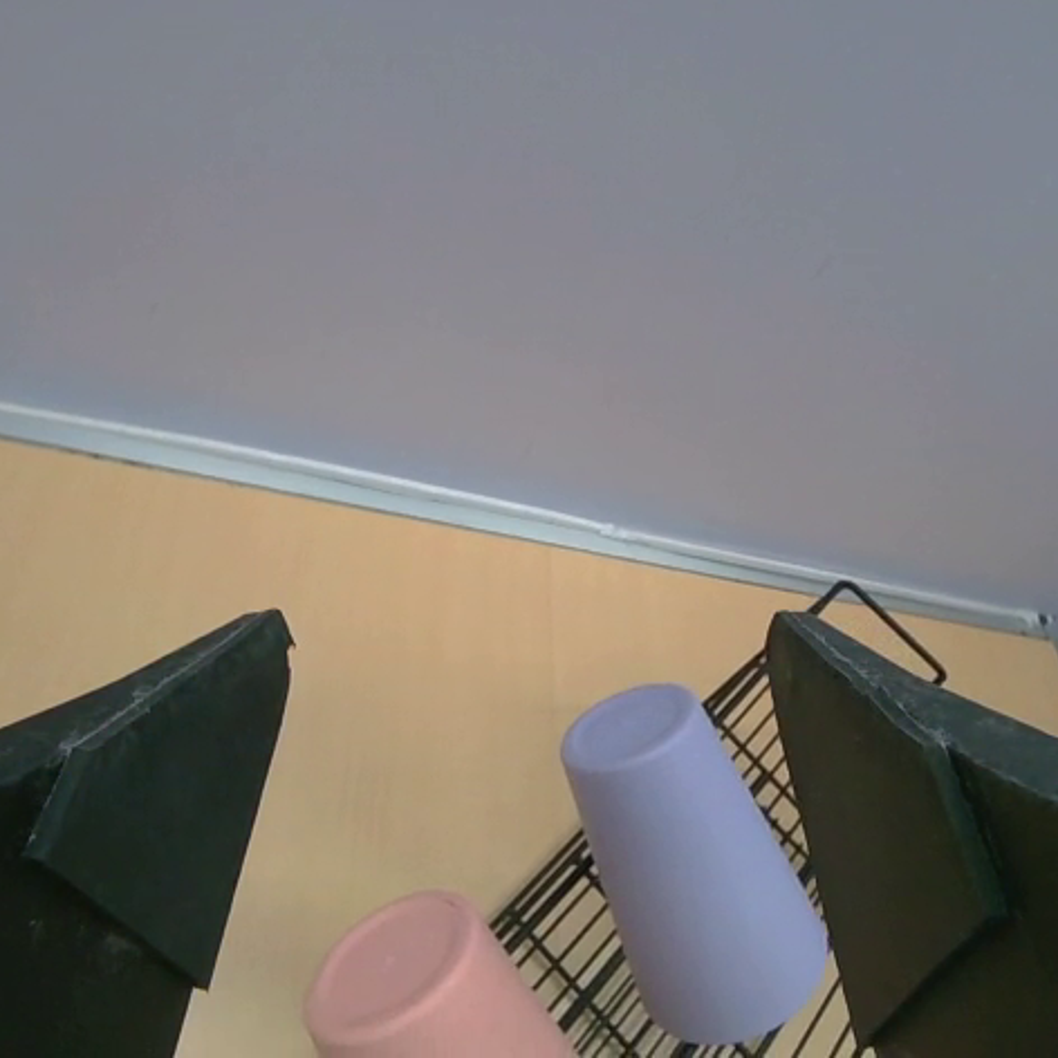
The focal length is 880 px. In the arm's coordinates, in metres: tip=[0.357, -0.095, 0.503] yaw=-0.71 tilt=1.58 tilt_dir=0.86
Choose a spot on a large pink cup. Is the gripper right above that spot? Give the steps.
Large pink cup: pixel (418, 980)
Where the gripper would land: (336, 929)
Error right in the picture ≈ 0.023 m
Error up in the picture ≈ -0.020 m
Picture right, in the arm's axes = (cos(yaw), sin(yaw)) = (cos(-0.71), sin(-0.71)) = (0.758, -0.652)
Picture up, in the arm's axes = (-sin(yaw), cos(yaw)) = (0.652, 0.758)
Move = error right · picture right + error up · picture up = 0.023 · (0.758, -0.652) + (-0.020) · (0.652, 0.758) = (0.004, -0.030) m
New position = tip + move = (0.357, -0.095) + (0.004, -0.030) = (0.361, -0.125) m
Length of the move = √(0.004² + (-0.030)²) = 0.030 m
Lined up (within 0.02 m)? 0.030 ≥ 0.02, so no
